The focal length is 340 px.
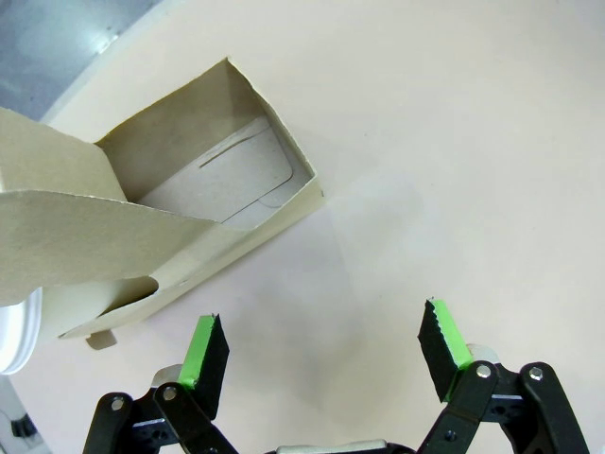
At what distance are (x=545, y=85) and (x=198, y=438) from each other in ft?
1.08

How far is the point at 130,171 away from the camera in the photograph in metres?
0.22

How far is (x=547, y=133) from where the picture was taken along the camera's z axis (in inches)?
8.65

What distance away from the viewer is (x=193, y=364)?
4.06 inches

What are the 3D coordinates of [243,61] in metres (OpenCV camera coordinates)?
(-0.049, -0.140, 0.257)

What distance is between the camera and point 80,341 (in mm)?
264

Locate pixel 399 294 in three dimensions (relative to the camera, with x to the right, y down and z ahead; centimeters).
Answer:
(6.8, 4.4, 23.1)

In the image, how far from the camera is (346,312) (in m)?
0.23

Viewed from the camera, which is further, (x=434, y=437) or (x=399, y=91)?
(x=399, y=91)

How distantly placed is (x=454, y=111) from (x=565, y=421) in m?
0.23

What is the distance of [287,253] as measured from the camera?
0.797 ft

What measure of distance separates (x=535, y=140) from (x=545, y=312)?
5.32 inches

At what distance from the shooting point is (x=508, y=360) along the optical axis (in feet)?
0.71

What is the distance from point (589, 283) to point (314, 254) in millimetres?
231

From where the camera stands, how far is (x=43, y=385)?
10.64 inches

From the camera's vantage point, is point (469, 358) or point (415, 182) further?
point (415, 182)

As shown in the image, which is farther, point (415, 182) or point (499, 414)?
point (415, 182)
